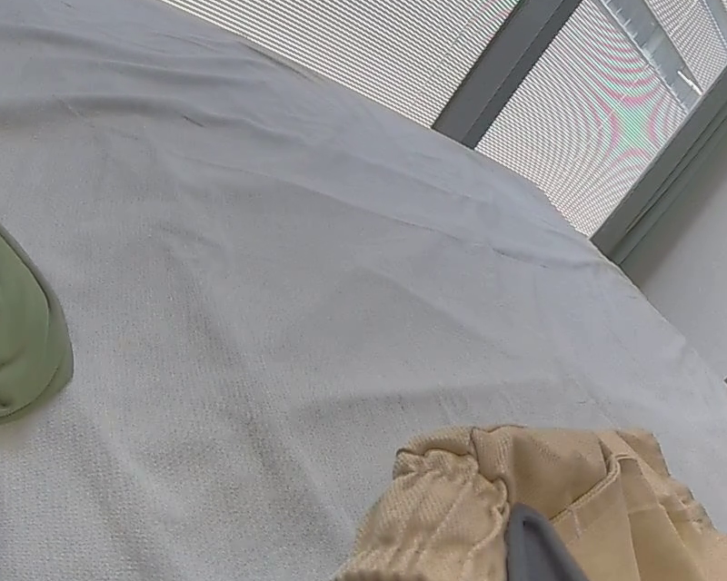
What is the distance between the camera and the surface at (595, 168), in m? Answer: 1.750 m
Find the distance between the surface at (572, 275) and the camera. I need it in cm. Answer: 88.2 cm
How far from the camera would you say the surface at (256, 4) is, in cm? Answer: 107.0 cm
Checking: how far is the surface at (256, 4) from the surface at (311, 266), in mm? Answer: 968 mm
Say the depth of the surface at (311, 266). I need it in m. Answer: 0.421 m
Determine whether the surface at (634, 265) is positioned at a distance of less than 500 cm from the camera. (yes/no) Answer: yes
